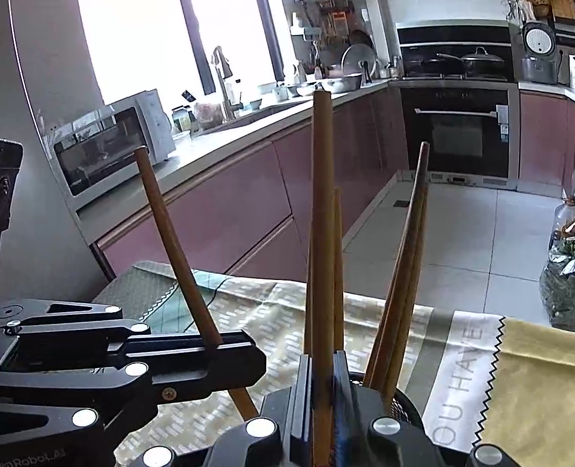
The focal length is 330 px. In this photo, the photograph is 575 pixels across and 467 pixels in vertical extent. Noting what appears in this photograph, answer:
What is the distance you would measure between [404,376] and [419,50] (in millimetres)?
2653

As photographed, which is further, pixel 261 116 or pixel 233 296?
pixel 261 116

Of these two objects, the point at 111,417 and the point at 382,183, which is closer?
the point at 111,417

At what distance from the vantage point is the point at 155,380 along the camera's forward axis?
3.81 inches

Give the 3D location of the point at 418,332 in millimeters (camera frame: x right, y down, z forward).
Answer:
(126, 93, 290)

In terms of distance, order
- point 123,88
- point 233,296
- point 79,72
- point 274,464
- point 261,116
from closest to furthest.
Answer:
1. point 274,464
2. point 233,296
3. point 79,72
4. point 123,88
5. point 261,116

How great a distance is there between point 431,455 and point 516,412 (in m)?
0.215

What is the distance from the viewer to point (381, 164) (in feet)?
7.176

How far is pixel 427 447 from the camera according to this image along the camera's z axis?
61 mm

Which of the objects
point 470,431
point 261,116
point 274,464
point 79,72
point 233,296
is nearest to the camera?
point 274,464

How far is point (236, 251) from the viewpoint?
1077 millimetres

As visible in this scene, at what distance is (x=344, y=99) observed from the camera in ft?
5.178

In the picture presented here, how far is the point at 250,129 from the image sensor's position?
1.143 meters

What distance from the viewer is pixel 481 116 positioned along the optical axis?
1.844 m

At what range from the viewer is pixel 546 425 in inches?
6.48

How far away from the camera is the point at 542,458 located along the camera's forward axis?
0.144 m

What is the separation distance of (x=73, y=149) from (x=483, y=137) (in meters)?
2.272

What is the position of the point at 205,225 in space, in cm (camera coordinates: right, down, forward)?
(-24.3, -2.8, 95.8)

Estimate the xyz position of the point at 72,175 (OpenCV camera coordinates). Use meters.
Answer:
(-0.612, -0.187, 0.789)

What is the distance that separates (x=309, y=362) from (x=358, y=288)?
4.766 feet

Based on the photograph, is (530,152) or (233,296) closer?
(233,296)

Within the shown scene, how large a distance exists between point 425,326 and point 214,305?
0.263 m

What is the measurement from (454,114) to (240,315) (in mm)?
2178
